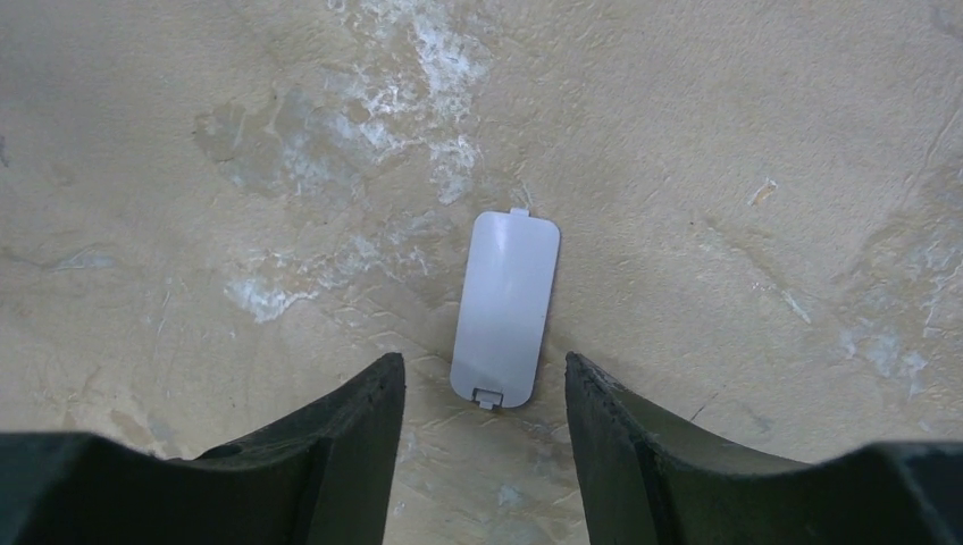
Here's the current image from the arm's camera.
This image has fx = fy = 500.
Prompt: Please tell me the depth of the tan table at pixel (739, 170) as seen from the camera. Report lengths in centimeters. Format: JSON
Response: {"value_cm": 15}

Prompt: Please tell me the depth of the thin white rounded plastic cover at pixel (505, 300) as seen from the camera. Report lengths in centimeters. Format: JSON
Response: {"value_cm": 16}

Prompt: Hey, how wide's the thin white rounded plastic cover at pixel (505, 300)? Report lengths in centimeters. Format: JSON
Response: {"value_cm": 3}

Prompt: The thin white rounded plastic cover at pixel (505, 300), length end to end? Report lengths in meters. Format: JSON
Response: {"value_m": 0.06}

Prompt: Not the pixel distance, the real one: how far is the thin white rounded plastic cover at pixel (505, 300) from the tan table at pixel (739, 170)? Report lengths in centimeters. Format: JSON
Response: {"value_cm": 8}

